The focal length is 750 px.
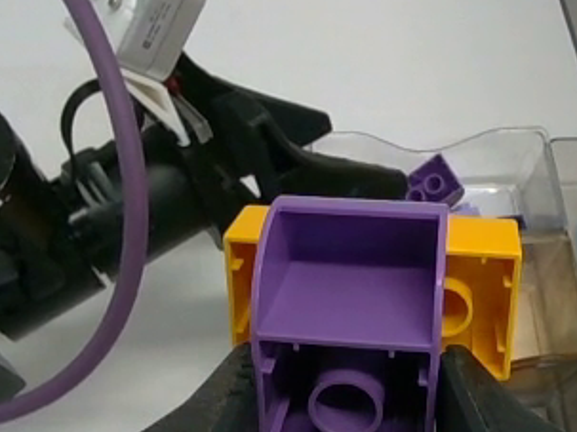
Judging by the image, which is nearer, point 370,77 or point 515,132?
point 515,132

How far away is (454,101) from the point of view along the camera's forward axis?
57.9cm

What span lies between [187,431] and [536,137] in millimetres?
437

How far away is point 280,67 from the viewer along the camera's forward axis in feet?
1.95

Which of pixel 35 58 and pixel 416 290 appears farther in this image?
pixel 35 58

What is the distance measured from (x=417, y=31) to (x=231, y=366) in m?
0.53

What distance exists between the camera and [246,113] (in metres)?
0.31

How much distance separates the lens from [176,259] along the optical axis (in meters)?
0.52

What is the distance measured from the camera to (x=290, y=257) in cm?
14.0

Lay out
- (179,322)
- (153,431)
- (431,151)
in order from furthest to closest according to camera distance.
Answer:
(431,151), (179,322), (153,431)

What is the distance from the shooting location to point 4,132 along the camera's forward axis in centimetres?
27.9

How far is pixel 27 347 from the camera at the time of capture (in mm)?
488

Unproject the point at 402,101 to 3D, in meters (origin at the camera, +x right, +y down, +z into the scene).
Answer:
(0.089, -0.088, 0.579)

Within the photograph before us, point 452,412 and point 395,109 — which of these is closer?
point 452,412

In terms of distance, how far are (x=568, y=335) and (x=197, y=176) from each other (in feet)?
0.84

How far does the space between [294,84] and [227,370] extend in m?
0.48

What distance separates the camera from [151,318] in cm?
49.7

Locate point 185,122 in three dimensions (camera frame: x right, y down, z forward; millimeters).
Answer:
(-43, -39, 324)

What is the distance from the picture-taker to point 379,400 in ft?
0.41

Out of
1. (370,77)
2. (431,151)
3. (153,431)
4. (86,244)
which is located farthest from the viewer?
(370,77)

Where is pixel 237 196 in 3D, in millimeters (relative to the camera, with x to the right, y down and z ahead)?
(-23, -8, 345)

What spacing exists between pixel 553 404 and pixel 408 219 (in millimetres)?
377

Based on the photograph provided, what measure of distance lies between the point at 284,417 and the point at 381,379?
0.072 ft
